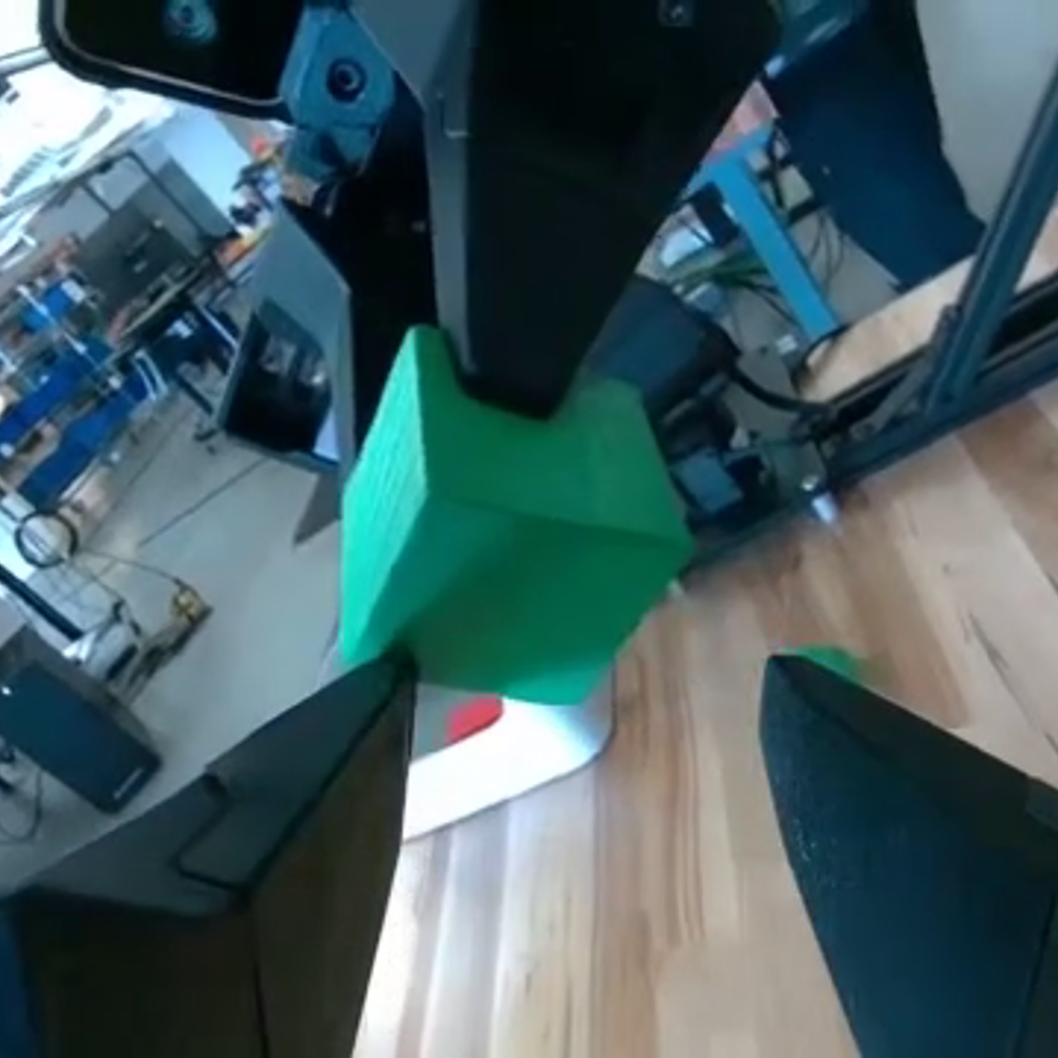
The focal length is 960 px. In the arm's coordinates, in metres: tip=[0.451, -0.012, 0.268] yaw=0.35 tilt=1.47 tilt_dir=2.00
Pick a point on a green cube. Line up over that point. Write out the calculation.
Green cube: at (509, 545)
Going straight down, the gripper lands at: (602, 703)
Gap right in the picture ~ 0.005 m, ignoring height (the point only appears left of the landing spot because of the viewpoint)
Gap up in the picture ~ -0.004 m
Picture right, in the arm's axes = (cos(yaw), sin(yaw)) = (cos(0.35), sin(0.35)) = (0.939, 0.343)
Picture up, in the arm's axes = (-sin(yaw), cos(yaw)) = (-0.343, 0.939)
Move = gap right * picture right + gap up * picture up = 0.005 * (0.939, 0.343) + (-0.004) * (-0.343, 0.939) = (0.006, -0.002) m
Target = tip + move = (0.451, -0.012) + (0.006, -0.002) = (0.457, -0.014) m
Distance to move = sqrt(0.006**2 + (-0.002)**2) = 0.006 m
Lined up to begin with (within 0.02 m)? 0.006 < 0.02, so yes
